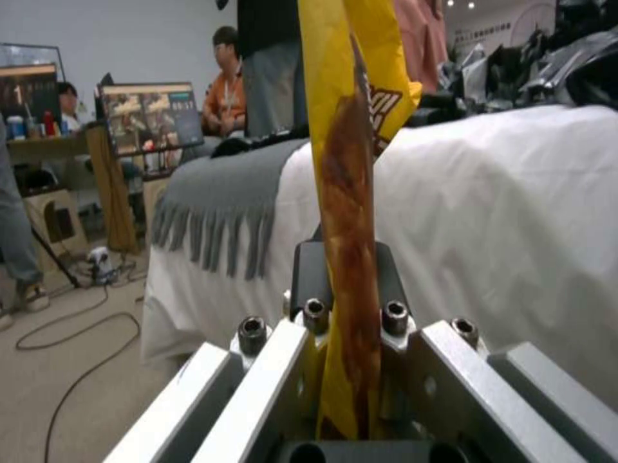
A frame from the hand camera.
The camera sees pixel (234, 266) at a depth of 21.6 inches.
The camera sees pixel (267, 111) at a depth of 41.6 inches.
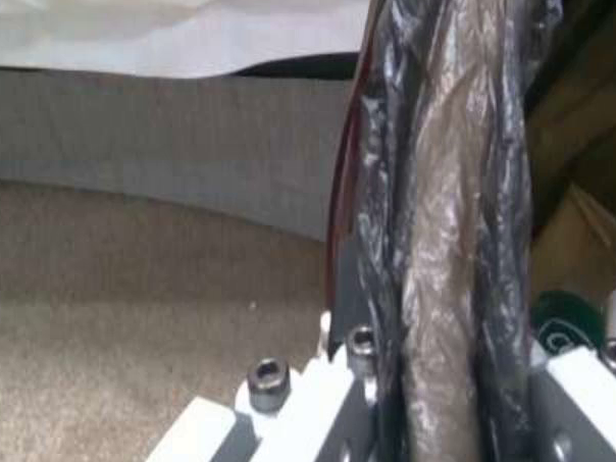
The camera sees pixel (26, 426) at a depth of 18.7 inches.
The camera sees pixel (28, 111) at a depth of 21.6 inches.
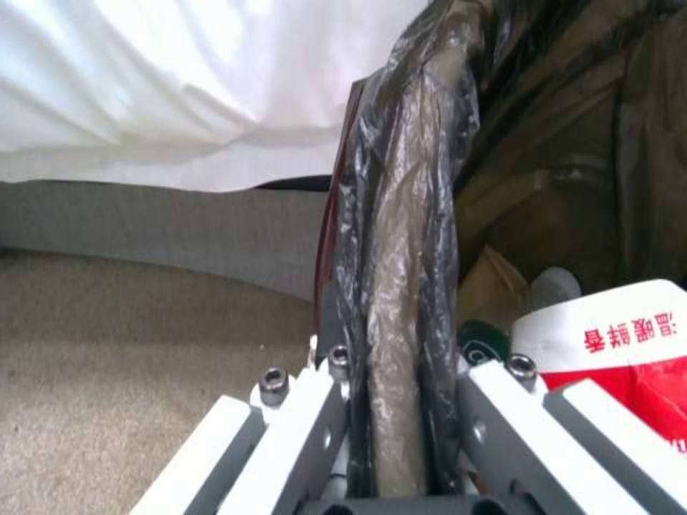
The camera sees pixel (104, 423) at a depth of 17.4 inches.
The camera sees pixel (42, 146) at a depth of 12.6 inches.
